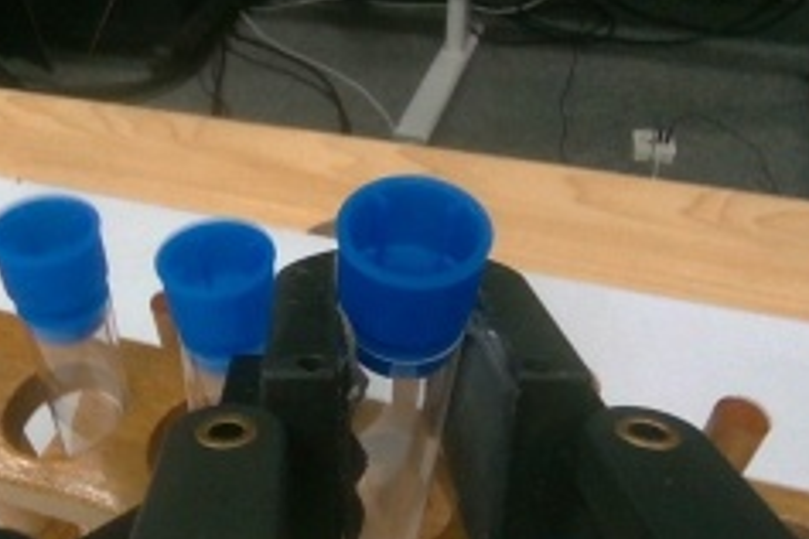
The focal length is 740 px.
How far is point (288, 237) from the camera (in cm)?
29.7
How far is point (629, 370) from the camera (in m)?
0.24
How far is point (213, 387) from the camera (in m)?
0.09
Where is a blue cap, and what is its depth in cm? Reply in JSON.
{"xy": [414, 226], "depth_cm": 7.4}
